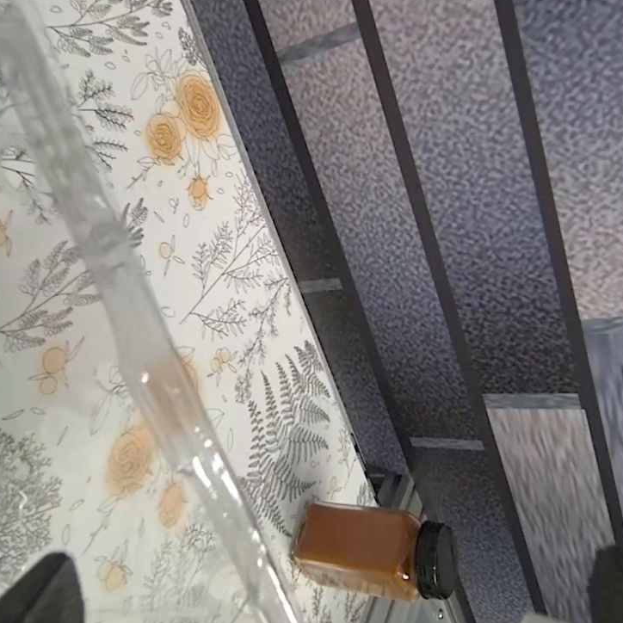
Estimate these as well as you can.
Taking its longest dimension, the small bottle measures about 11.1 centimetres.
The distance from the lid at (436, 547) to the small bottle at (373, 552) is 4.2 centimetres.
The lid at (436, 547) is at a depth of 36.9 centimetres.
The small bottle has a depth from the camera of 38.3 centimetres.
